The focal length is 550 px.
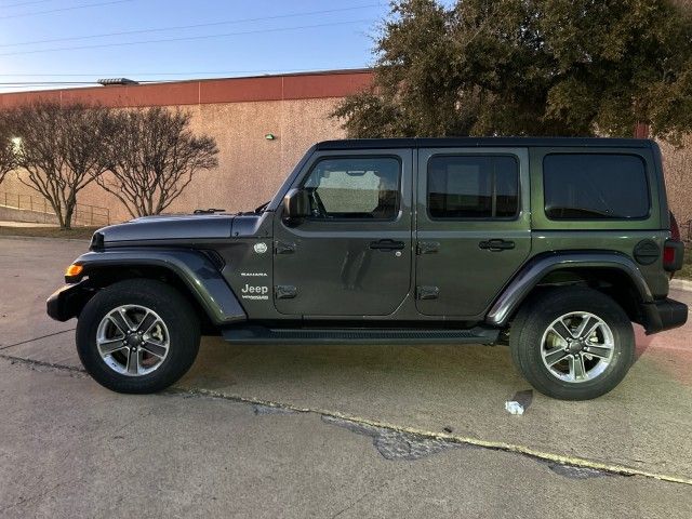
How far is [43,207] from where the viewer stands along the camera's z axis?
108ft

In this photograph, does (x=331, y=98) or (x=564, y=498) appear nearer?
(x=564, y=498)

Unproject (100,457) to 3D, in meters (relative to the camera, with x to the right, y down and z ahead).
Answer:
(-1.48, 1.20, 3.30)

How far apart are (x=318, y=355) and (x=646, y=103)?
32.9ft

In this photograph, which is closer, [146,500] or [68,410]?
[146,500]

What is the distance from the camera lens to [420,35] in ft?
40.3

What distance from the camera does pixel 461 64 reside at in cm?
1194

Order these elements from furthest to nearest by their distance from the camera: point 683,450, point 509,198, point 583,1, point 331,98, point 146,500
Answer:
1. point 331,98
2. point 583,1
3. point 509,198
4. point 683,450
5. point 146,500

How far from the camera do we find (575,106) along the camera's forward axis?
38.6 ft

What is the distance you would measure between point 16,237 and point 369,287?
20.5 meters

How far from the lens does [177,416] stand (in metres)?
3.88

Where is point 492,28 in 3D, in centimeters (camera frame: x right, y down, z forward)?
(322, -507, 1204)

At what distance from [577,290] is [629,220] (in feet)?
2.12

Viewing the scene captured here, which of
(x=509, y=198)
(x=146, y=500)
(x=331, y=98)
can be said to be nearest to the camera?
(x=146, y=500)

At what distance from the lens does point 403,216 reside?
13.7 ft

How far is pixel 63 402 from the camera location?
13.6 feet

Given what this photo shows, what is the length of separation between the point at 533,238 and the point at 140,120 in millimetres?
19158

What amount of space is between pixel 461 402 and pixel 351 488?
57.1 inches

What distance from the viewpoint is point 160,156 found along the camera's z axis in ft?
66.9

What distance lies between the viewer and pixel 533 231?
4121 mm

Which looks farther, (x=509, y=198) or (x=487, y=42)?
(x=487, y=42)

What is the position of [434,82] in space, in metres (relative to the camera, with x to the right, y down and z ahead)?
(2.05, -4.11, 12.75)

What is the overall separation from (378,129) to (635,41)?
298 inches
